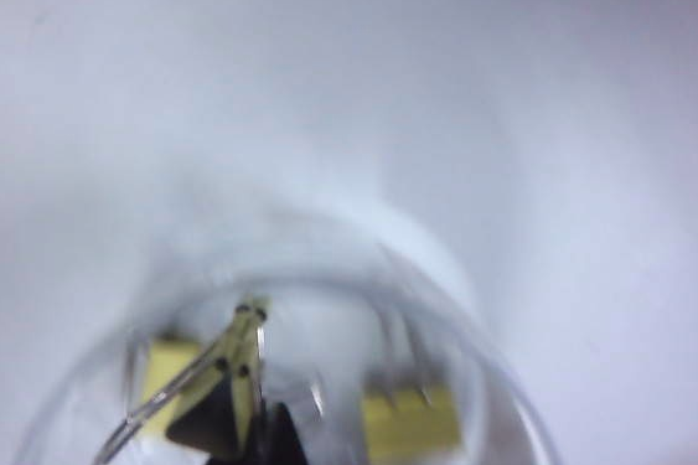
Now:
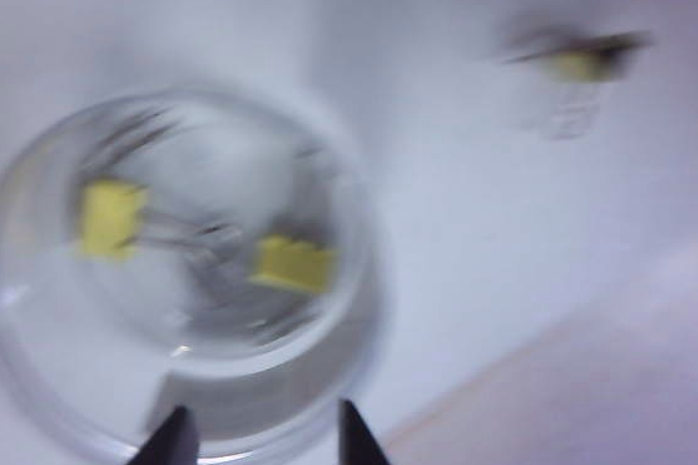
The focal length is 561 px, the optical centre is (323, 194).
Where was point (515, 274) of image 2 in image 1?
[626, 387]
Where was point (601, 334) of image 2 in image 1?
out of view
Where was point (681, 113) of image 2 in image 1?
out of view
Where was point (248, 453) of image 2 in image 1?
out of view
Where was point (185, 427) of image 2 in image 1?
on the gripper
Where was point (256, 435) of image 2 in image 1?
out of view
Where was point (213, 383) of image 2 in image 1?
out of view
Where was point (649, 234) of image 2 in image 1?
out of view
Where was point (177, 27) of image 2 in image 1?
[204, 95]
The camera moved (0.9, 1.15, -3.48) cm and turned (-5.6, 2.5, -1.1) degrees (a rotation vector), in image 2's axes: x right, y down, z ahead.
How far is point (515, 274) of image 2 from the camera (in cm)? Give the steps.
Same point in image 1: (626, 387)
Lens distortion: small
Corrected for the turn = (626, 387) rotated by (5.6, -2.5, 1.1) degrees = (584, 329)
Parallax in x = 584 - 515 = 69 px
Pixels from centre = 584 - 323 = 261 px
Depth = (focal length * move right - pixels from centre * move ahead) / parallax = (561 * 0.9 - 261 * (-3.48)) / 69 = (504.9 - (-908.28)) / 69 = 1413.18 / 69 = 20.5 cm
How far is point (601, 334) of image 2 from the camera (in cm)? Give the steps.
Same point in image 1: out of view, so can't triangulate
Depth: about 21.1 cm
